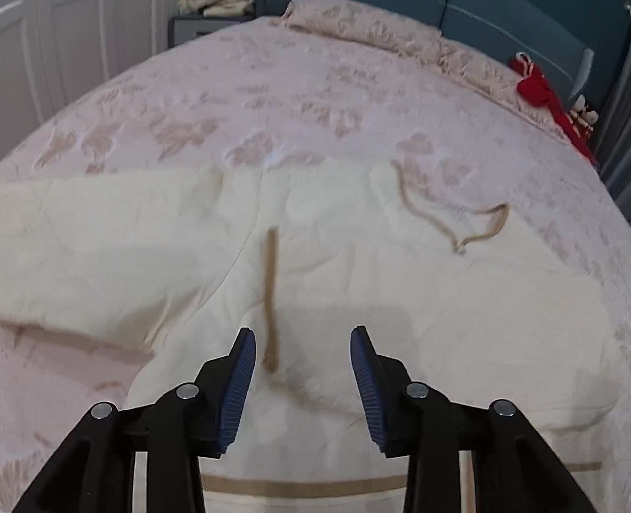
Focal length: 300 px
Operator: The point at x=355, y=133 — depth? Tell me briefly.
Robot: Roughly 44.7 cm.
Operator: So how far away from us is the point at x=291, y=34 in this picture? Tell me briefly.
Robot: Roughly 88.3 cm from the viewpoint.
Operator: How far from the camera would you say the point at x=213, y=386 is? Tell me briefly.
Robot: Looks like 7.6 cm.
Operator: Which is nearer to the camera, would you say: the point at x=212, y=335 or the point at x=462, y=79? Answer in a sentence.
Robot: I'd say the point at x=212, y=335.
